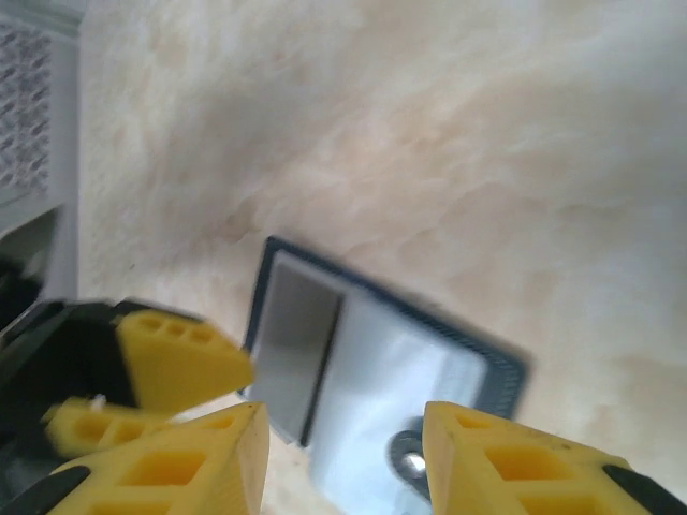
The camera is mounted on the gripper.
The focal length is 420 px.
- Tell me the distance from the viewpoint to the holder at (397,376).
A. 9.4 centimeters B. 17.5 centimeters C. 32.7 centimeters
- B
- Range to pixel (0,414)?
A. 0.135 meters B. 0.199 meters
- A
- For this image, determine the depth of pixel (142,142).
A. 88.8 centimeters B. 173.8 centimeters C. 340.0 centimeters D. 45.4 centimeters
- D
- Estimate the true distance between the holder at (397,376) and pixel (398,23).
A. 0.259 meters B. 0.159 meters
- B
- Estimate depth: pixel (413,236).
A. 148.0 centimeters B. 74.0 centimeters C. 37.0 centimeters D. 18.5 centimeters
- D
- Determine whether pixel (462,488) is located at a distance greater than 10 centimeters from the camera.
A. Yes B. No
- B
